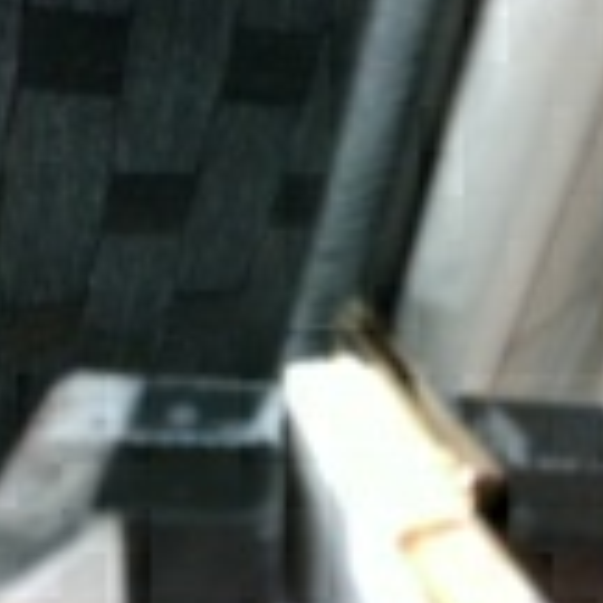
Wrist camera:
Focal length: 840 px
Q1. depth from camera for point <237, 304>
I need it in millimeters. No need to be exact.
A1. 398

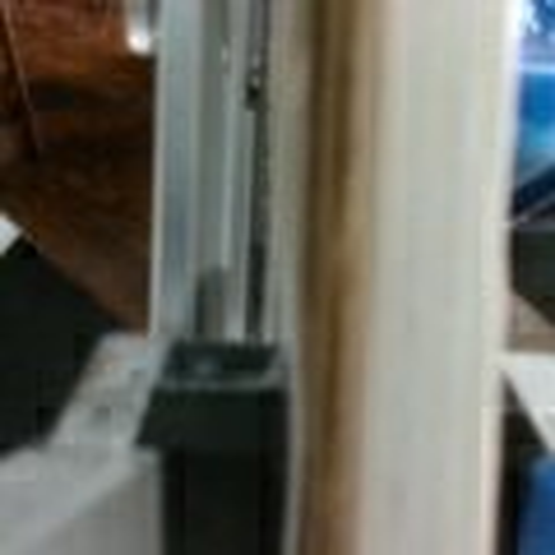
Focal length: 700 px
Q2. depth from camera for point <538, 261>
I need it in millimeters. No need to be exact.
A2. 486

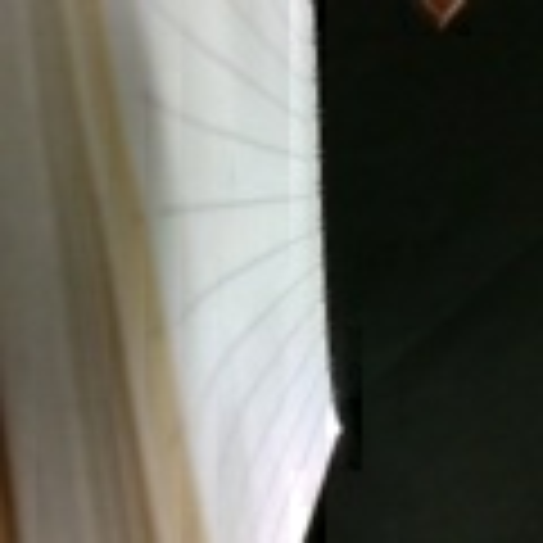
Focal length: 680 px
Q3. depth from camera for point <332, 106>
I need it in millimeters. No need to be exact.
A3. 476

